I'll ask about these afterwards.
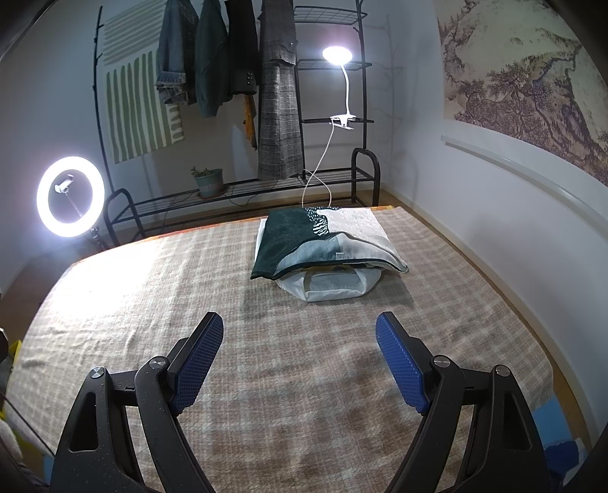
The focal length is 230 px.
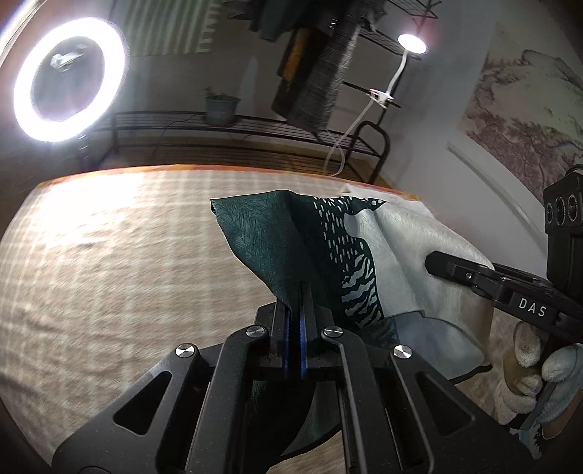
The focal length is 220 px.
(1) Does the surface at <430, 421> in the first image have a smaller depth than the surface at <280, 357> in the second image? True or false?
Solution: true
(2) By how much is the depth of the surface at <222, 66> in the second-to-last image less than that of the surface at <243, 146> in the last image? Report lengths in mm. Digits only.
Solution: 570
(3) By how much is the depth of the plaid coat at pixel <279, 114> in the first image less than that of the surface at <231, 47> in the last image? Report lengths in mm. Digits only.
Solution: 125
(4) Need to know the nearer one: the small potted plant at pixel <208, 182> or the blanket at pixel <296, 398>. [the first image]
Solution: blanket
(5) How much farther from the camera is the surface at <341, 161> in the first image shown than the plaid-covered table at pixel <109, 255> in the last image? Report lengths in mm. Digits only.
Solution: 1306
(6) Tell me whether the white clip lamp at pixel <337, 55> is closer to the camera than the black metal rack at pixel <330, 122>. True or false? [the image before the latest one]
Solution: true
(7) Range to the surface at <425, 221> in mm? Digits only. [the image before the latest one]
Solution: 1239
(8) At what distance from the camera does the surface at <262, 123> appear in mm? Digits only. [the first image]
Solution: 797
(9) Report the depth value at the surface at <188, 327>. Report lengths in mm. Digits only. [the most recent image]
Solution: 205
